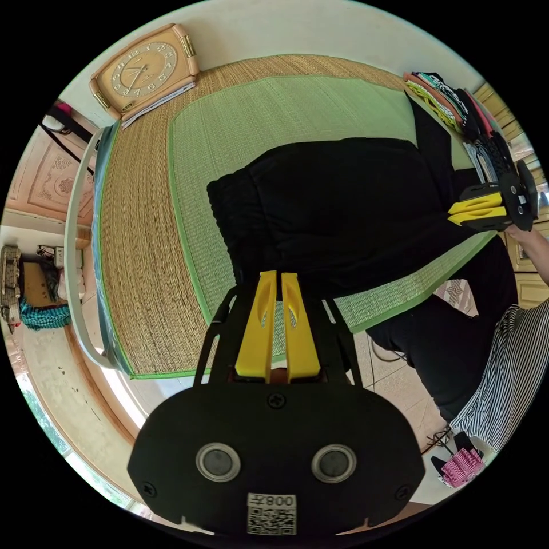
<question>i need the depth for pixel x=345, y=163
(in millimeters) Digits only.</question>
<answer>268</answer>
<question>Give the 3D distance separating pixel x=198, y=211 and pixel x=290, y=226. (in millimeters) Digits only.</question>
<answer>199</answer>
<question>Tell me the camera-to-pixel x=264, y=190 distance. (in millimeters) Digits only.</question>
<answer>267</answer>
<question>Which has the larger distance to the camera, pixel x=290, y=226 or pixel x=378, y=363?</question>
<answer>pixel x=378, y=363</answer>
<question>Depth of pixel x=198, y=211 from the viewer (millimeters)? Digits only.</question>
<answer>298</answer>
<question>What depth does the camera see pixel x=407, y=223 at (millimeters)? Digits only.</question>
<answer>268</answer>
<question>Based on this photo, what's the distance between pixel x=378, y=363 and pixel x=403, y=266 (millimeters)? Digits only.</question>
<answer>1136</answer>
